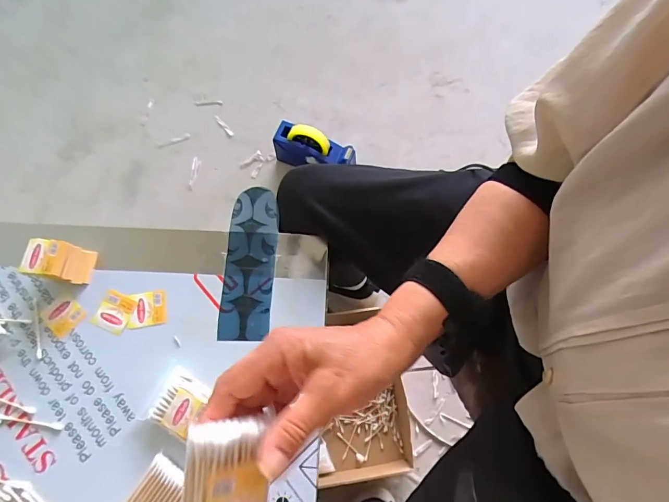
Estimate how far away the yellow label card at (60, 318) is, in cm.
45.7
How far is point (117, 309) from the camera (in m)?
0.46
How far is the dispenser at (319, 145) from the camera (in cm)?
99.0
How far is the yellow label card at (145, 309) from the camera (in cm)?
45.8
